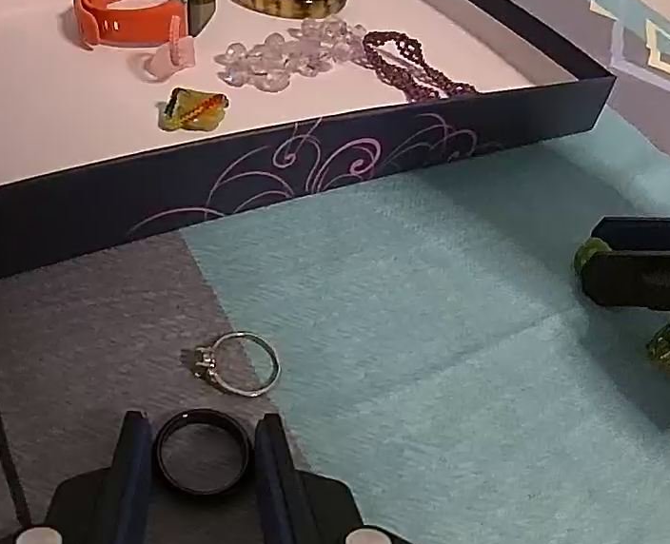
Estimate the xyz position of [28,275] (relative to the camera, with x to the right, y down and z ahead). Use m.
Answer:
(-0.083, 0.001, 0.144)

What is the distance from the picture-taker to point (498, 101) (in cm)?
20.5

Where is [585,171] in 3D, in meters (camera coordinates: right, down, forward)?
(0.113, -0.044, 0.242)

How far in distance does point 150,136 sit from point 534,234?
140mm

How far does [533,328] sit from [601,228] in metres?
0.055

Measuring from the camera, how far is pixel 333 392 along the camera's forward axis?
0.144 m

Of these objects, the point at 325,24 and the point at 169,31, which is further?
the point at 325,24

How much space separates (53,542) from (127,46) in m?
0.215

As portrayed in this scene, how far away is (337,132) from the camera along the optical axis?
0.172 meters

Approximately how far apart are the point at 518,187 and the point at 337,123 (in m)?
0.088

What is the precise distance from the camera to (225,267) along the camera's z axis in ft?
0.533

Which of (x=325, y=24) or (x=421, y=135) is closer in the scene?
(x=421, y=135)

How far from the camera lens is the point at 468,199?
0.208 m

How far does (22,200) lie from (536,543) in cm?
15.2

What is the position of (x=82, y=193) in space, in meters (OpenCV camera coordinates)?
(-0.063, -0.020, 0.136)

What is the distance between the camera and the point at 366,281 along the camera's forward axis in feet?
0.559

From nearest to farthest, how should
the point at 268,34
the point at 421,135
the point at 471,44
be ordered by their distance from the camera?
the point at 421,135 < the point at 268,34 < the point at 471,44

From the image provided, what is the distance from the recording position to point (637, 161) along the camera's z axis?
0.263 m

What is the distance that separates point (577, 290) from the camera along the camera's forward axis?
0.621 ft

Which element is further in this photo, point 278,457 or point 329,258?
point 329,258

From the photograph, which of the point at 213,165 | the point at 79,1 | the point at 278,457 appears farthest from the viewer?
the point at 79,1

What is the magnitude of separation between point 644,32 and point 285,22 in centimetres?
34.6

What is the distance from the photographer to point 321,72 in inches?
9.56
